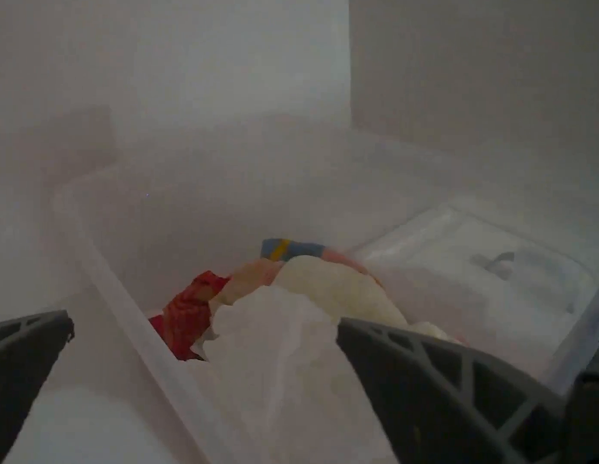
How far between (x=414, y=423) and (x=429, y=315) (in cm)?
45.8

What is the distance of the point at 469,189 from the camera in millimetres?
745

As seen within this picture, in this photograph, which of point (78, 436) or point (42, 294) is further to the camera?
point (42, 294)

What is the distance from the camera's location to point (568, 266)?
22.79 inches

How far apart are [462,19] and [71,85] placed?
56.1 cm

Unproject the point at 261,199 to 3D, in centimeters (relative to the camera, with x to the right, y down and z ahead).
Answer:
(-6.3, -5.8, 77.2)

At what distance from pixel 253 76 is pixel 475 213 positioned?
16.24 inches

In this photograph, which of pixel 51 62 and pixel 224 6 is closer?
pixel 51 62

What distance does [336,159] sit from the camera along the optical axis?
0.870m

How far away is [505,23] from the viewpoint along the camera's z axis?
575mm

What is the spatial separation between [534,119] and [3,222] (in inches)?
29.31

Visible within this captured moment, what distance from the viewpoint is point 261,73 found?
67.1 centimetres

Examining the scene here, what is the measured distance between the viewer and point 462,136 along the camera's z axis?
2.336 ft

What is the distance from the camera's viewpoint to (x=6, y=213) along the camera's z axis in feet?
1.547

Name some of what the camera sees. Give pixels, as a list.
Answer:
- garment (276, 351)

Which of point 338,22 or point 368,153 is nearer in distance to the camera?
point 338,22

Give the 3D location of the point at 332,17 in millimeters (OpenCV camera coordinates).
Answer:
(68, -376, 727)

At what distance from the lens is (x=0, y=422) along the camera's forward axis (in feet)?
0.236
